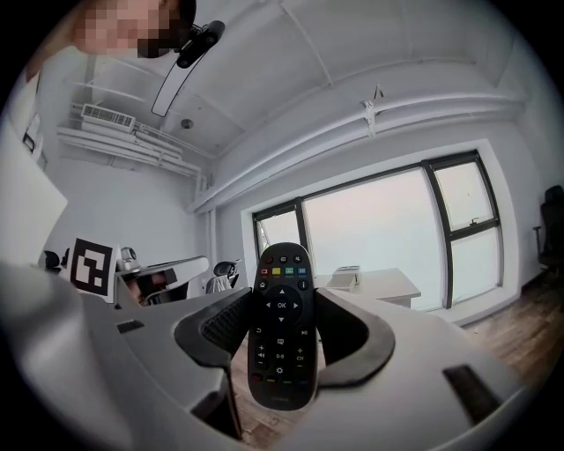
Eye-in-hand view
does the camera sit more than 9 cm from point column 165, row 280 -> yep
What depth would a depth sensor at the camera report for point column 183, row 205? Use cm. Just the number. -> 226
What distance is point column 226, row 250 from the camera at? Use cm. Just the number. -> 226
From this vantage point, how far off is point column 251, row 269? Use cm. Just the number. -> 202
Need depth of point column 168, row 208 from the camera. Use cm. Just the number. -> 201
